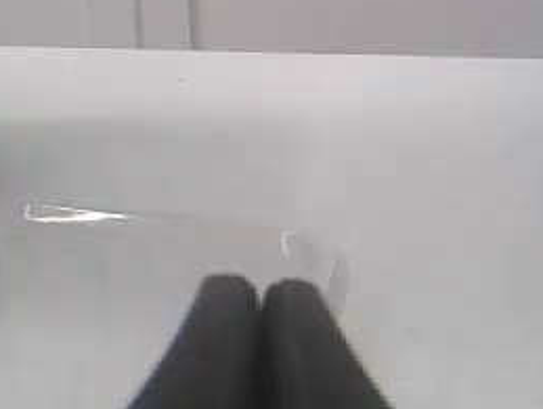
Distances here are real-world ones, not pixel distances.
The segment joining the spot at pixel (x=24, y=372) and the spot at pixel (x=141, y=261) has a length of 9.2 centimeters.
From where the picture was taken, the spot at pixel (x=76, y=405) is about 42.4 centimeters away.
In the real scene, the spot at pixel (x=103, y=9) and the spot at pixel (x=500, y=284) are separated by 63.1 centimeters, point to point.
